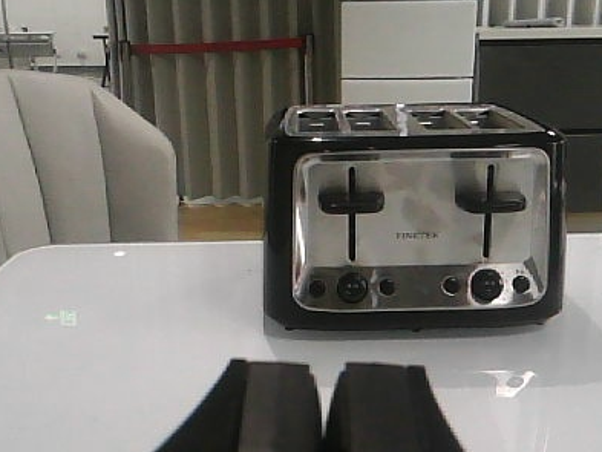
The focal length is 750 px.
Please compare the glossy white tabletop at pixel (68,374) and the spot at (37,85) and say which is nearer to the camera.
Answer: the glossy white tabletop at pixel (68,374)
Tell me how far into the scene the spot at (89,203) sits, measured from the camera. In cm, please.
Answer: 158.0 cm
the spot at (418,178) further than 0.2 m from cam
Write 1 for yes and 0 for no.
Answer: 1
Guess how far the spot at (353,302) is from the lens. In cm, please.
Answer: 63.7 cm
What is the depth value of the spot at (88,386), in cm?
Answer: 57.9 cm
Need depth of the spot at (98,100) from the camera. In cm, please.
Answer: 159.3 cm
